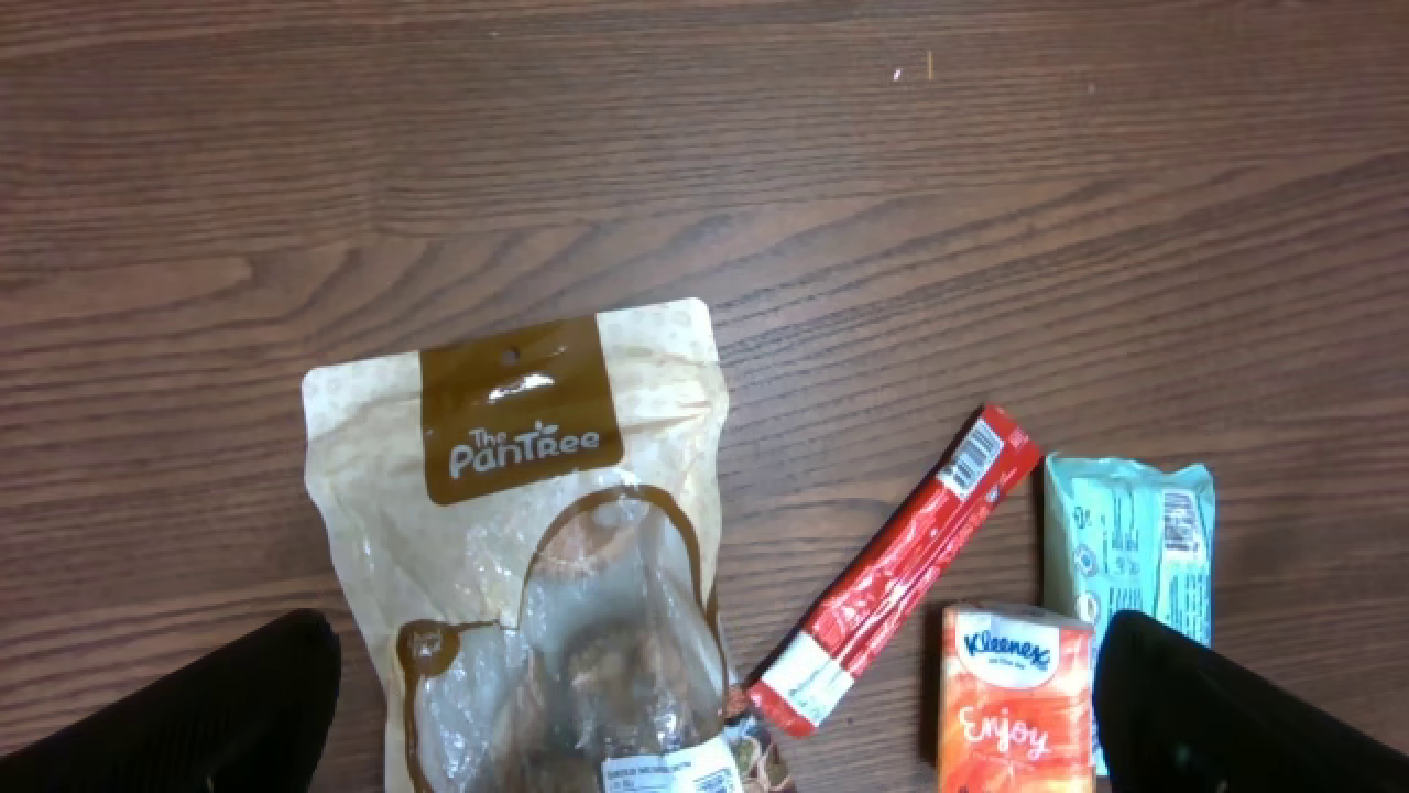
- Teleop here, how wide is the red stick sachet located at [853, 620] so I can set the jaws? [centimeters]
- approximately 3.0 cm
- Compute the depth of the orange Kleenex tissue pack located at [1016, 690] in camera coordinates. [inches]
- approximately 10.5 in
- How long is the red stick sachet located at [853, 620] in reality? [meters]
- approximately 0.157 m
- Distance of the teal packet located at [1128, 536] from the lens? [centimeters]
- approximately 29.4 cm
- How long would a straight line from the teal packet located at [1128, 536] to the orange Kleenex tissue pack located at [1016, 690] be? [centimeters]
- approximately 8.3 cm
